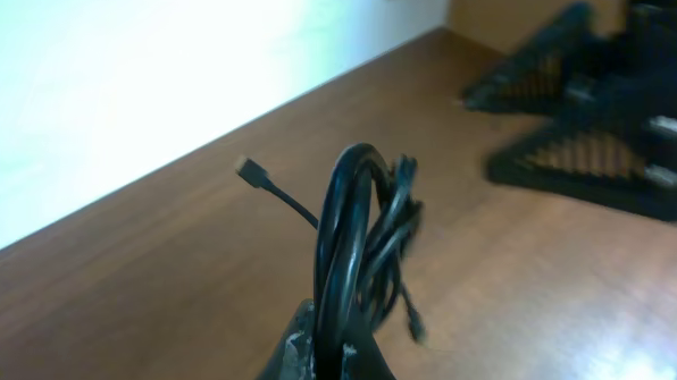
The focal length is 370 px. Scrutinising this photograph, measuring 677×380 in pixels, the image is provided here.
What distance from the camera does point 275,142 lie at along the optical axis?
0.685m

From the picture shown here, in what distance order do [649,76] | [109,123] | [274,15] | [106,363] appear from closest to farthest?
[649,76] → [106,363] → [109,123] → [274,15]

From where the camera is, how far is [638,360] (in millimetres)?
442

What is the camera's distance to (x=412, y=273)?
513 millimetres

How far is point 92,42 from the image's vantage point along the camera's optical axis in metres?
0.467

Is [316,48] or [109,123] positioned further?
[316,48]

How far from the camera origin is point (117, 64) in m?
0.501

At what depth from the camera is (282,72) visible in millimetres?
708

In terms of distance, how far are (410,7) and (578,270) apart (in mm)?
657

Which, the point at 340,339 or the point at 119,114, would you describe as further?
the point at 119,114

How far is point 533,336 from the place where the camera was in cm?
45.8

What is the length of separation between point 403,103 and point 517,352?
1.630ft

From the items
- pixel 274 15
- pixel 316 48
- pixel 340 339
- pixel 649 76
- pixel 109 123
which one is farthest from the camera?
pixel 316 48

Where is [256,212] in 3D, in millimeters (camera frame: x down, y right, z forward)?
(36, -130, 580)

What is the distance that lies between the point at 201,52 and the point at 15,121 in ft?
0.854

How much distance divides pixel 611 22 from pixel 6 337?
109.8 centimetres

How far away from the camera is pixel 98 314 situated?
18.64 inches

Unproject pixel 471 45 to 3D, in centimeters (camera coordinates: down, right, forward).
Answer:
(-35.8, 33.1, 91.5)

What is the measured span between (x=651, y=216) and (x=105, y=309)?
1.849ft

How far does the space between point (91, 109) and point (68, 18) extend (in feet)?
0.397

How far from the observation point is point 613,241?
1.798ft

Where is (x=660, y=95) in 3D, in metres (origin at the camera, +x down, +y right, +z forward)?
(-0.031, 0.107, 0.122)

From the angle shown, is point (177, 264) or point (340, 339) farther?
point (177, 264)
